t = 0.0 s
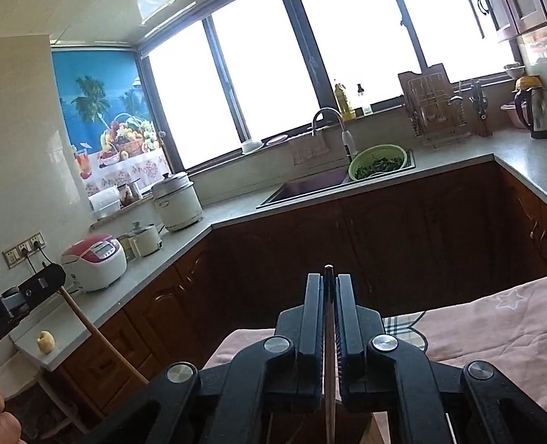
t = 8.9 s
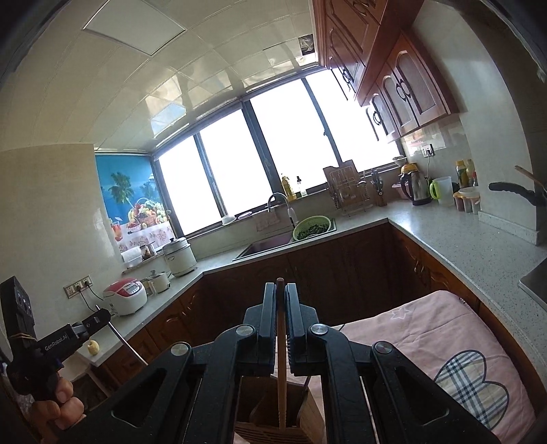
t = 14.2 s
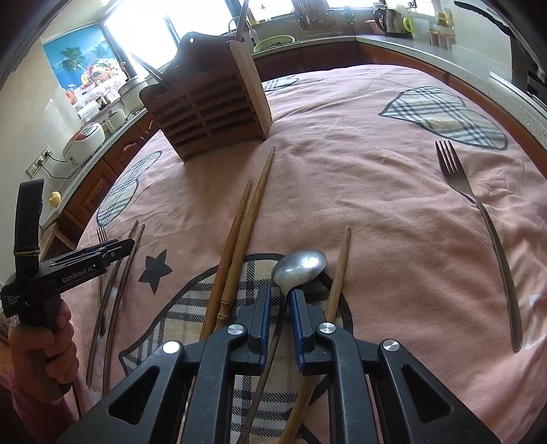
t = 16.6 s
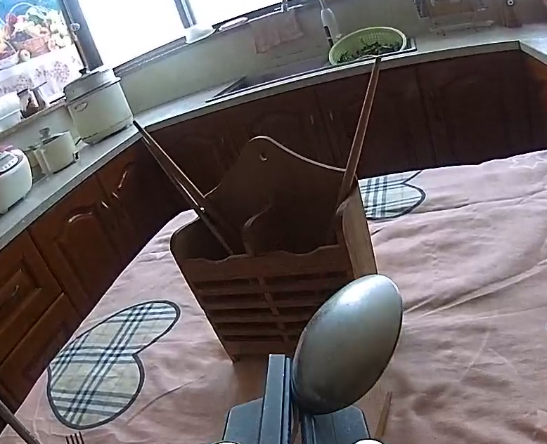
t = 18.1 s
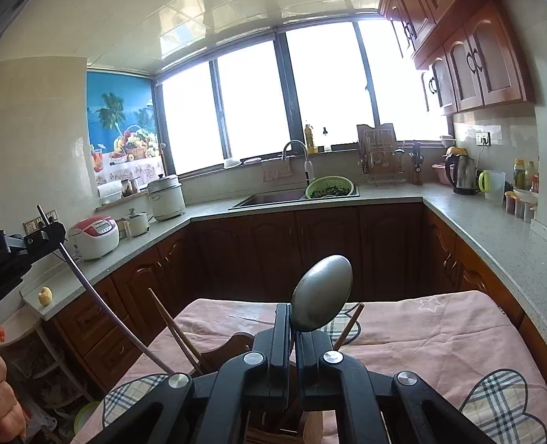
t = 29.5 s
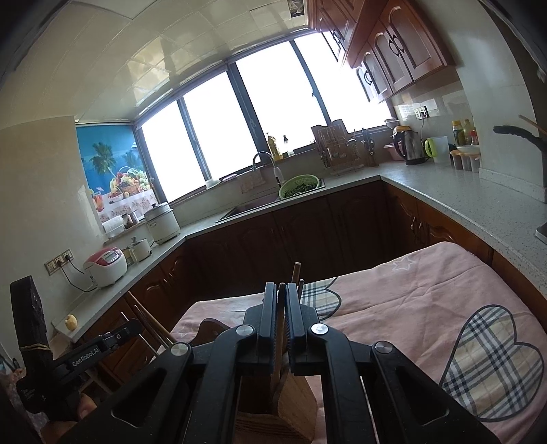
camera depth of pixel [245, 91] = 60.9 inches
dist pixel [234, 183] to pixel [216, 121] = 25.5 inches
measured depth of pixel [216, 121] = 67.1 inches
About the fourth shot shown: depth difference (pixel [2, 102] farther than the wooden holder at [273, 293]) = 47.9 inches
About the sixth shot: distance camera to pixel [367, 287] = 15.2 inches
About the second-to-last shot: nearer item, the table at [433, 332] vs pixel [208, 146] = The table at [433, 332]
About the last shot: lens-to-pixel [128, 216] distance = 58.7 inches
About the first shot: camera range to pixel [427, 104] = 51.7 inches
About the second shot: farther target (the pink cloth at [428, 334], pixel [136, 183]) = Pixel [136, 183]
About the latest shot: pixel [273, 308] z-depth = 3.8 inches
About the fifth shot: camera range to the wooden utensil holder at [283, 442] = 5.8 inches
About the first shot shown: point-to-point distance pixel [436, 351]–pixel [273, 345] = 16.8 inches
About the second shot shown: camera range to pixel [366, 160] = 65.5 inches
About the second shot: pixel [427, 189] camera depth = 41.0 inches
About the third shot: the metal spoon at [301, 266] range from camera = 4.6 inches
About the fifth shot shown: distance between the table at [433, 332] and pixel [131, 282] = 46.7 inches
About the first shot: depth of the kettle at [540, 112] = 33.0 inches
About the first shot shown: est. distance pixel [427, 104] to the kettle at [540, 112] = 22.7 inches
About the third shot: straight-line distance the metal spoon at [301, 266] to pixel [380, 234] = 2.1 inches
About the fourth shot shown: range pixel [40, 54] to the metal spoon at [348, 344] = 90.7 inches
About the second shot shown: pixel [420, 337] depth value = 13.3 inches
